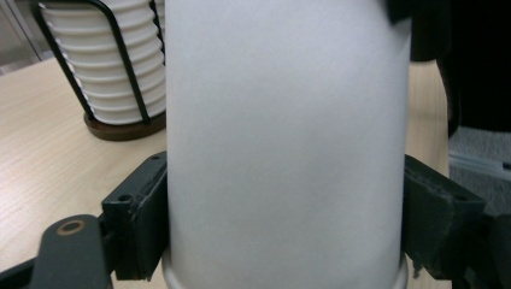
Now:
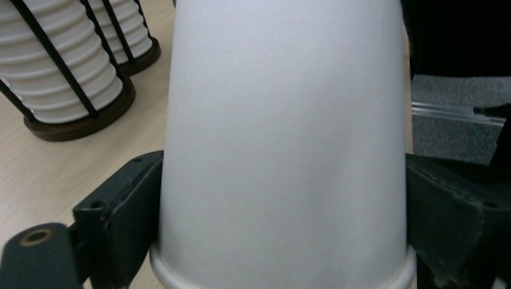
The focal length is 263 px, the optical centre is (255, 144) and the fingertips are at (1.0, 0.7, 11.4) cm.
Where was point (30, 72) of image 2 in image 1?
[102, 77]
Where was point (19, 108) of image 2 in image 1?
[83, 106]
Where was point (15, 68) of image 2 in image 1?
[91, 72]
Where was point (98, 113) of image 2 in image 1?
[150, 120]
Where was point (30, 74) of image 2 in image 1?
[102, 78]
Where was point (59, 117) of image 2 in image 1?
[116, 119]
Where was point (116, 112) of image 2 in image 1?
[164, 121]
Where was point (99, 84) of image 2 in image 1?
[157, 94]
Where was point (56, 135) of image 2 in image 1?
[109, 134]
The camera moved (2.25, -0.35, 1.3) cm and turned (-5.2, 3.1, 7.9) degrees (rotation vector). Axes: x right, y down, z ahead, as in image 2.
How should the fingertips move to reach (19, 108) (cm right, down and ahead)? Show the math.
In image 1: (83, 106)
Lens distortion: small
Without the rotation = (83, 106) rotated by (5.2, -3.1, -7.9) degrees = (54, 106)
Parallax in x = 54 - 19 = 35 px
Pixels from centre = 54 - 255 = -201 px
Depth = (focal length * move right - pixels from centre * move ahead) / parallax = (263 * 2.25 - (-201) * 1.3) / 35 = (591.75 - (-261.3)) / 35 = 853.05 / 35 = 24.4 cm
Right of the camera ≈ -22.2 cm
Down from the camera ≈ -3.4 cm
From the fingertips = (right, down, depth) - fingertips = (-22.2, -3.4, 24.4) - (1.0, 0.7, 11.4) = (-23.2, -4.1, 13.0) cm
Between the fingers? no
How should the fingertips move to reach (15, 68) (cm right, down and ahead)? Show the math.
In image 1: (91, 72)
Lens distortion: small
Without the rotation = (91, 72) rotated by (5.2, -3.1, -7.9) degrees = (55, 69)
Parallax in x = 55 - 15 = 40 px
Pixels from centre = 55 - 255 = -200 px
Depth = (focal length * move right - pixels from centre * move ahead) / parallax = (263 * 2.25 - (-200) * 1.3) / 40 = (591.75 - (-260)) / 40 = 851.75 / 40 = 21.3 cm
Right of the camera ≈ -19.7 cm
Down from the camera ≈ -6.3 cm
From the fingertips = (right, down, depth) - fingertips = (-19.7, -6.3, 21.3) - (1.0, 0.7, 11.4) = (-20.7, -7.0, 9.9) cm
Between the fingers? no
